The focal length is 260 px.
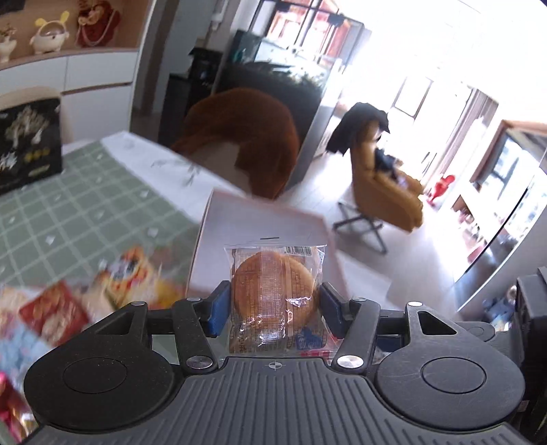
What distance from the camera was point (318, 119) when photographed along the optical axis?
6.360ft

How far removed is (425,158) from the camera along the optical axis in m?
3.851

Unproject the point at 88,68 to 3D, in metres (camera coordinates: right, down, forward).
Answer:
(-0.888, -0.752, 0.801)

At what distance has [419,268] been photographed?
83.87 inches

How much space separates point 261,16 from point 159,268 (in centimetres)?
259.4

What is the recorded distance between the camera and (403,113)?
386.7 cm

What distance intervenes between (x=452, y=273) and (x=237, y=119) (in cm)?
267.8

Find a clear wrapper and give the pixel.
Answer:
(275,294)

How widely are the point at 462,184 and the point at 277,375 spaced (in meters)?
4.200

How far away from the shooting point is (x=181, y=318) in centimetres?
8.2

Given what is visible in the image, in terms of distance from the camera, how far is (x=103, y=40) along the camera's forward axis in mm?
925

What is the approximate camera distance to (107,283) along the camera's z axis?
0.251 metres

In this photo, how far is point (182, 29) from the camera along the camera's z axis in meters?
2.100

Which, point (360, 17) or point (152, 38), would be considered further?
point (360, 17)

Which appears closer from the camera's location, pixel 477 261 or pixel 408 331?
pixel 408 331

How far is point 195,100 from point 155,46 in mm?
1284

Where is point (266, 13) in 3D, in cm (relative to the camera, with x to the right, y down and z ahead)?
(-7.2, -210.9, 188.9)

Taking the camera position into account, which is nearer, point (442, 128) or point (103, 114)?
point (103, 114)
